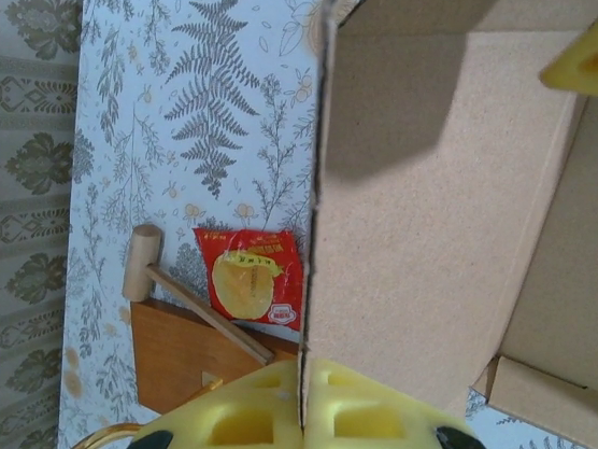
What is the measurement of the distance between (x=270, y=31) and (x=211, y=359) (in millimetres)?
278

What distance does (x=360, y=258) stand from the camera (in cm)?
10.5

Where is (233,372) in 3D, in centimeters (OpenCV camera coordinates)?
(-5.7, 12.9, 36.5)

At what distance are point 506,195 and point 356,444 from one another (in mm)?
137

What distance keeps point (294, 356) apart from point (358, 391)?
10.47 inches

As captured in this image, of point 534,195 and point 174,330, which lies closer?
point 534,195

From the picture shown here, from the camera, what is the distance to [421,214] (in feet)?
0.394

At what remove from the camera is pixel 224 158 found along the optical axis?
351 mm

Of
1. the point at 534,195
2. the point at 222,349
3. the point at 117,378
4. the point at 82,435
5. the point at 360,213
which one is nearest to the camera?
the point at 360,213

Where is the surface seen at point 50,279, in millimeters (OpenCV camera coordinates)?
(-305, 67, 506)

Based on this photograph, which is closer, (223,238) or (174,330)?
(223,238)

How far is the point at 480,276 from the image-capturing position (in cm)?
18.0

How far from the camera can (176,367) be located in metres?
0.402

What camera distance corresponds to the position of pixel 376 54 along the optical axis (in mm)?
82

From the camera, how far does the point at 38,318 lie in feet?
1.681

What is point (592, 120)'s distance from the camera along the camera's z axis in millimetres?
205

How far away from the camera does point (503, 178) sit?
0.158m

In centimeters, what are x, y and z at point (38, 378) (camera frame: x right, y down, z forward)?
(-34.7, 20.5, 54.8)

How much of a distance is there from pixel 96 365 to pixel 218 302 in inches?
10.01

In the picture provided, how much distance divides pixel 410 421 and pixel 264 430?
0.025 meters

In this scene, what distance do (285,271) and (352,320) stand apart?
0.708ft

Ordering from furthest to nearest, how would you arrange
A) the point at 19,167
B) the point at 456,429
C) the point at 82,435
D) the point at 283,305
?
1. the point at 82,435
2. the point at 19,167
3. the point at 283,305
4. the point at 456,429

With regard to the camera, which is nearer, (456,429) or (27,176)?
(456,429)
